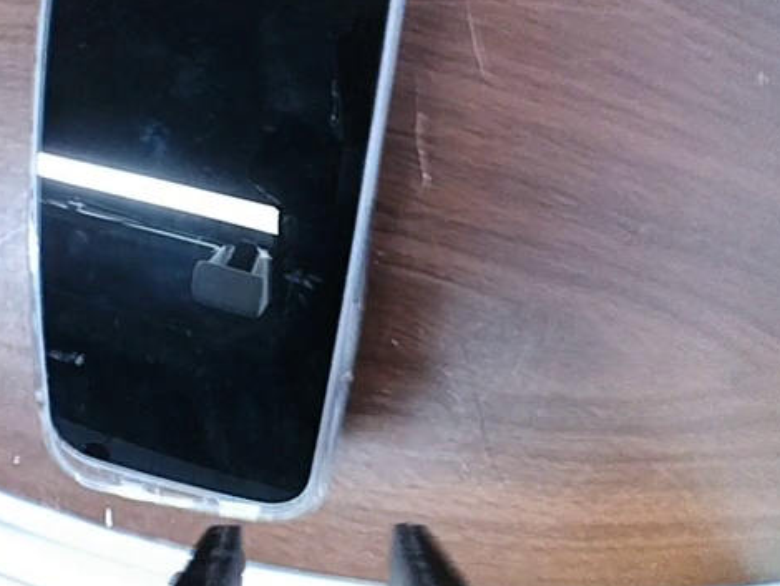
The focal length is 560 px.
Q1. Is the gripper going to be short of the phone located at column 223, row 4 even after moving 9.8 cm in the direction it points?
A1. no

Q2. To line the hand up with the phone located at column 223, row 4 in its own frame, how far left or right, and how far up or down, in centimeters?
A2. 1.8 to the left and 9.0 up

